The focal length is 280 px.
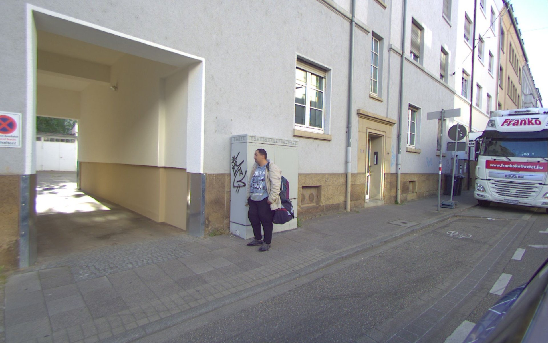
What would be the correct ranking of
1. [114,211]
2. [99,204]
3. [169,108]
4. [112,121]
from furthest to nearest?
1. [112,121]
2. [99,204]
3. [114,211]
4. [169,108]

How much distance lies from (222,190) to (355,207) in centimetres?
490

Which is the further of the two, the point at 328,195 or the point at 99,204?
the point at 99,204

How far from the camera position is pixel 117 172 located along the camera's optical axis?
8.67m

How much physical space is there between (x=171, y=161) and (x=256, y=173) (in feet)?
7.45

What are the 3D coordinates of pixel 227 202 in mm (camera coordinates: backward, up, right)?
(-5441, -630, -832)

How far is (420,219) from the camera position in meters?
7.46

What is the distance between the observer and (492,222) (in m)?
7.77

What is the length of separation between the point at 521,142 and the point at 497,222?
13.6 ft

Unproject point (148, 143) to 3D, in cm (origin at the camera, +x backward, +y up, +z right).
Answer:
(-660, 55, -283)

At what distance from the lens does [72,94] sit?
40.2 feet

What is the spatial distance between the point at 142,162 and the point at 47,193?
6.45 metres

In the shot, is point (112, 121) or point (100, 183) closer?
point (112, 121)

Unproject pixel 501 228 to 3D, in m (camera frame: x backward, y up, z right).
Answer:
(-7.09, -1.46, 5.80)

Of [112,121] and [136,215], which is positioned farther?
[112,121]

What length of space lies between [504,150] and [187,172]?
37.2 feet

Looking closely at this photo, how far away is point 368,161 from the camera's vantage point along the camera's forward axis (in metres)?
10.4

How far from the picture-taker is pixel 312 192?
752cm

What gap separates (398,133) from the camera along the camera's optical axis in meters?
10.7

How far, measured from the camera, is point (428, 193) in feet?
43.3

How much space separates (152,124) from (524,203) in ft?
40.4

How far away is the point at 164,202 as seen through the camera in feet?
20.9

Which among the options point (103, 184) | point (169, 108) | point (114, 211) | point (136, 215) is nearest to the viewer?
point (169, 108)
